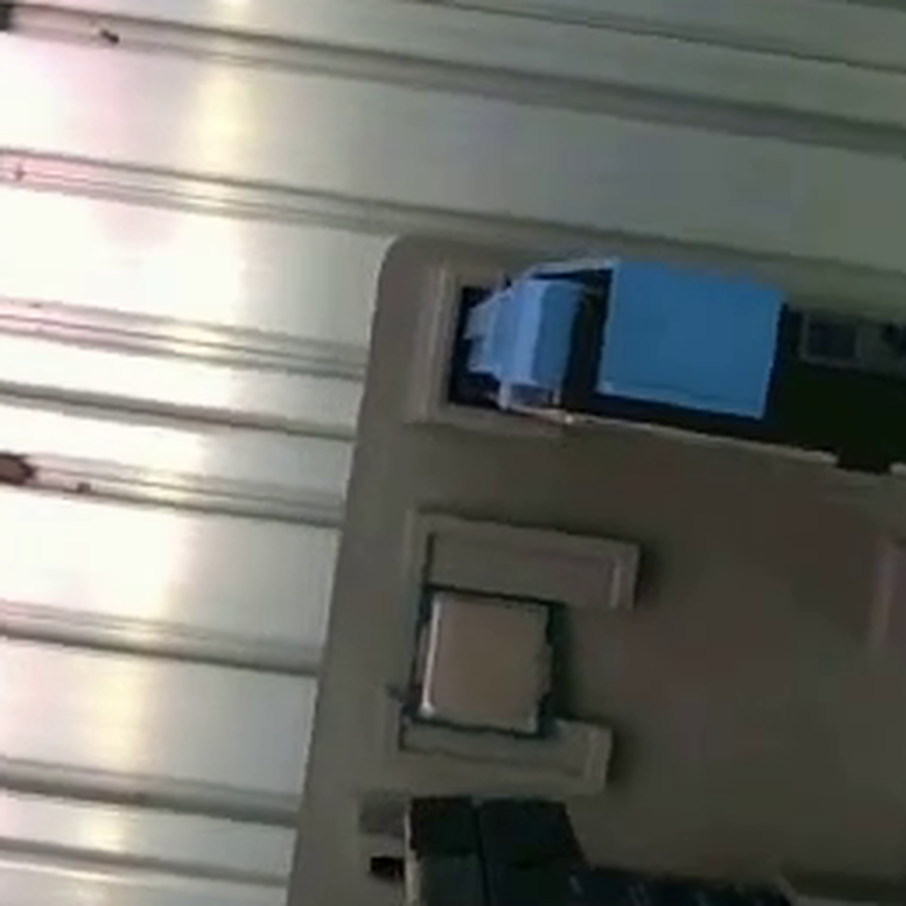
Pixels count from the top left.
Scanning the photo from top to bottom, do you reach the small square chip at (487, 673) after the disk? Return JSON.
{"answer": "yes"}
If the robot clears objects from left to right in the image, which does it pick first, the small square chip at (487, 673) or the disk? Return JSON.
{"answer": "the small square chip"}
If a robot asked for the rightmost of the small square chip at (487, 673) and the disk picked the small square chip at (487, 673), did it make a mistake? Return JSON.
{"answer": "yes"}
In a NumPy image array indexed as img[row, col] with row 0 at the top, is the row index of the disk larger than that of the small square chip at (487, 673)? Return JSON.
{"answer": "no"}
